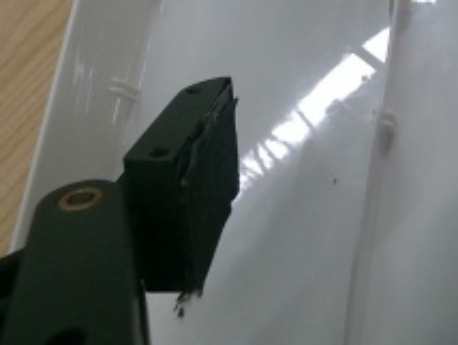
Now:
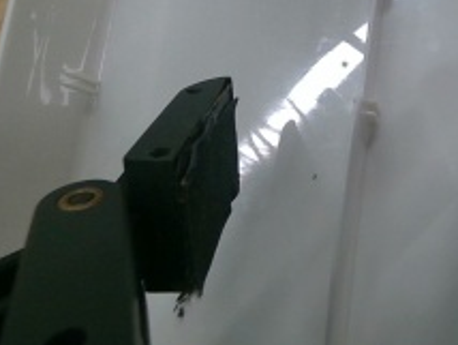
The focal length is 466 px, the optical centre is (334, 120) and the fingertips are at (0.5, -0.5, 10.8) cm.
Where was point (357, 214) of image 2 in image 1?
[374, 217]
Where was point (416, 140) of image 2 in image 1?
[429, 149]
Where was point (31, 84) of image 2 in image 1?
[81, 92]
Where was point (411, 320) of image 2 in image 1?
[420, 321]
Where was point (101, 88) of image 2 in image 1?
[142, 96]
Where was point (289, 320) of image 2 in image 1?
[306, 319]
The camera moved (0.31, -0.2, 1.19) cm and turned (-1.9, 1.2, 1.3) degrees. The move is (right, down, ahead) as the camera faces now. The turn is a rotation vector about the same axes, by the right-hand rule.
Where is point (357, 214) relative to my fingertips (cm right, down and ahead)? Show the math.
In image 1: (374, 217)
Lens distortion: small
Corrected for the turn = (374, 217) rotated by (1.9, -1.2, -1.3) degrees = (366, 200)
Parallax in y = 200 - 214 = -14 px
Pixels from centre = 200 - 120 = 80 px
Depth = (focal length × move down - pixels from centre × move ahead) / parallax = (466 × (-0.2) - 80 × 1.19) / (-14) = (-93.2 - 95.2) / (-14) = -188.4 / (-14) = 13.5 cm
Right of the camera = (x - centre x) × depth / focal length = (357 - 334) × 13.5 / 466 = 0.7 cm
Down from the camera = (y - centre y) × depth / focal length = (214 - 120) × 13.5 / 466 = 2.7 cm
From the fingertips = (right, down, depth) - fingertips = (0.7, 2.7, 13.5) - (0.5, -0.5, 10.8) = (0.2, 3.2, 2.7) cm
Between the fingers? no
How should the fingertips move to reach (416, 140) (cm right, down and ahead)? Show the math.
In image 1: (429, 149)
Lens distortion: small
Corrected for the turn = (429, 149) rotated by (1.9, -1.2, -1.3) degrees = (419, 131)
Parallax in y = 131 - 140 = -9 px, too small to triangulate
Estimated depth ≈ 12.9 cm
Right of the camera = (x - centre x) × depth / focal length = (416 - 334) × 12.9 / 466 = 2.3 cm
Down from the camera = (y - centre y) × depth / focal length = (140 - 120) × 12.9 / 466 = 0.6 cm
From the fingertips = (right, down, depth) - fingertips = (2.3, 0.6, 12.9) - (0.5, -0.5, 10.8) = (1.8, 1.1, 2.1) cm
Between the fingers? no
